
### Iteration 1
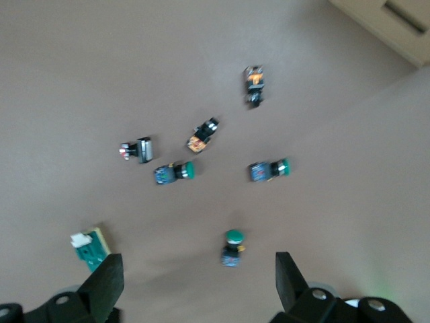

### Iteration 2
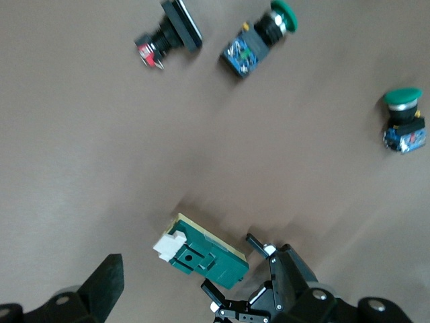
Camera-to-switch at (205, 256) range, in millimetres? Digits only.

310

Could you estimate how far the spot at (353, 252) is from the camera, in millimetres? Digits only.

405

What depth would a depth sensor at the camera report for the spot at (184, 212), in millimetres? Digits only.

340


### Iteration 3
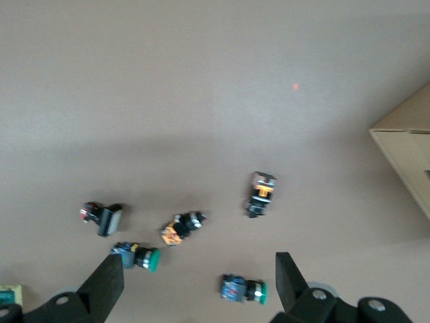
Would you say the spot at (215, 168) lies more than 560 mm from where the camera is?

no

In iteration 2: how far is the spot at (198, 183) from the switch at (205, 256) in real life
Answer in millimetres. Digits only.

88

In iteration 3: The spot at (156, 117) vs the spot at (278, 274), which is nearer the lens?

spot at (278, 274)

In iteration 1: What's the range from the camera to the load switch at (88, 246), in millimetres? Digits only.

548

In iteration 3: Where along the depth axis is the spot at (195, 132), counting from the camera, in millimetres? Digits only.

440

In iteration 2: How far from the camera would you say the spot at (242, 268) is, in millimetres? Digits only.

344

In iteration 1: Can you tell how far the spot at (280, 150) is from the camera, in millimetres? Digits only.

559

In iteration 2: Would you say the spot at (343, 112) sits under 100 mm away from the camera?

no

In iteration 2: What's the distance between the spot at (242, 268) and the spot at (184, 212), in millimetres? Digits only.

108

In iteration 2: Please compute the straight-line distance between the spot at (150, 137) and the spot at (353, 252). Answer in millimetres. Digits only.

353

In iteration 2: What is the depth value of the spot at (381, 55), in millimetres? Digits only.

314

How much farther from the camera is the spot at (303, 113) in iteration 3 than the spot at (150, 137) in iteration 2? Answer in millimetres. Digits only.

134

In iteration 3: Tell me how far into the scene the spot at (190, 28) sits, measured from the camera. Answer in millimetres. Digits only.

419

